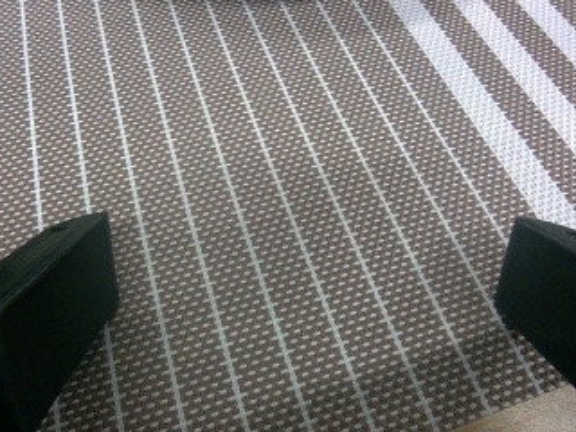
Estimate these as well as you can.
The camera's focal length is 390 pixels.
distance from the surface at (139, 344) to the surface at (164, 87) - 7.8 cm
closer: the surface at (548, 44) or the surface at (261, 339) - The surface at (261, 339)
the surface at (139, 344) range from camera - 8.8 cm
distance from camera to the surface at (513, 27) - 14.1 cm
